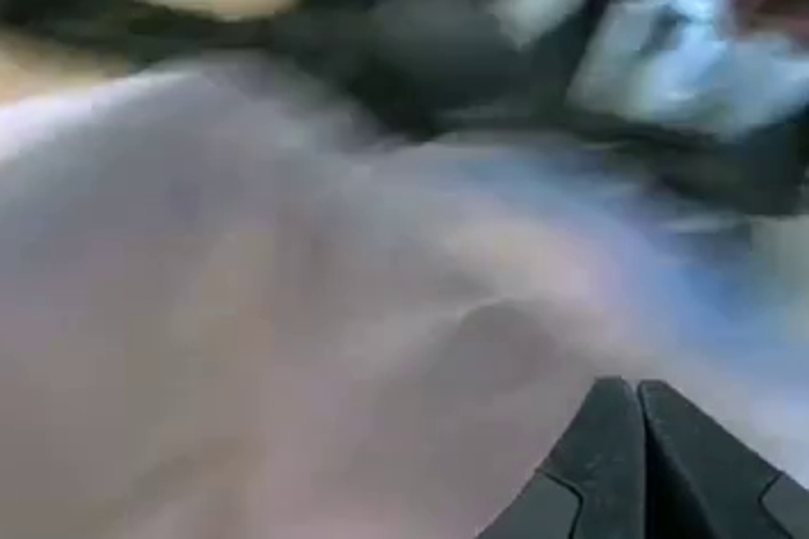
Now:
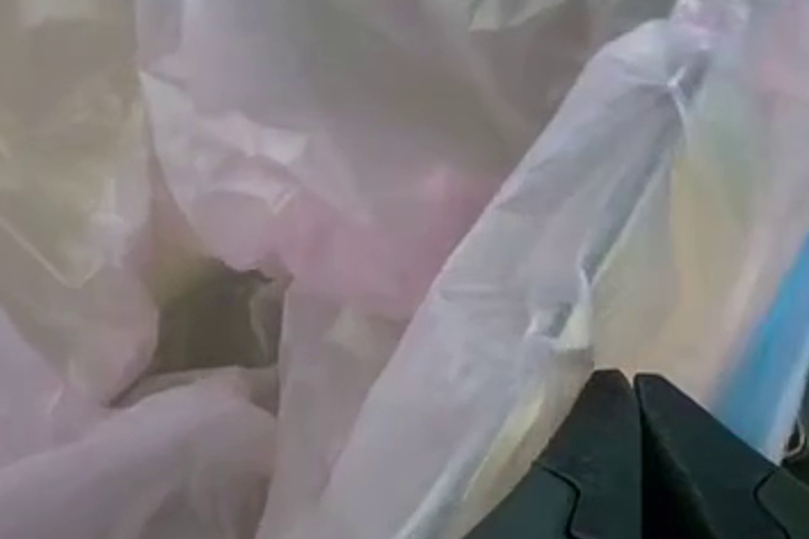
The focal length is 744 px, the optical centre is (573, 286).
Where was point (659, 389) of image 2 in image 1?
on the gripper
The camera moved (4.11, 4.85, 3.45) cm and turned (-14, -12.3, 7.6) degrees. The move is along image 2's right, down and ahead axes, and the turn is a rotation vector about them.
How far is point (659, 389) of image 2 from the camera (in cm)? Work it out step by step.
Same point in image 1: it moves with the camera, so can't triangulate
Depth by eye: about 9.9 cm
